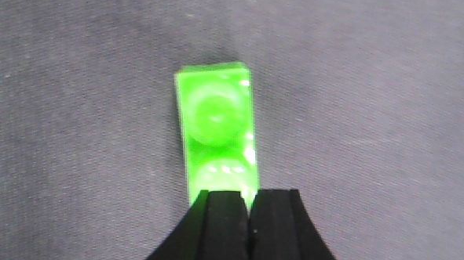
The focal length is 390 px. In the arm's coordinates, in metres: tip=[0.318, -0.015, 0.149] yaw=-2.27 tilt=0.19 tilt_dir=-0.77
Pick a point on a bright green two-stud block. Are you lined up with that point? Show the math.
Bright green two-stud block: at (216, 124)
Going straight down, the gripper lands at: (235, 133)
Gap right in the picture ~ -0.009 m
Gap up in the picture ~ 0.014 m
Picture right, in the arm's axes = (cos(yaw), sin(yaw)) = (cos(-2.27), sin(-2.27)) = (-0.644, -0.765)
Picture up, in the arm's axes = (-sin(yaw), cos(yaw)) = (0.765, -0.644)
Move = gap right * picture right + gap up * picture up = -0.009 * (-0.644, -0.765) + 0.014 * (0.765, -0.644) = (0.017, -0.002) m
Target = tip + move = (0.318, -0.015) + (0.017, -0.002) = (0.335, -0.017) m
Distance to move = sqrt(0.017**2 + (-0.002)**2) = 0.017 m
Lined up (within 0.02 m)? 0.017 < 0.02, so yes
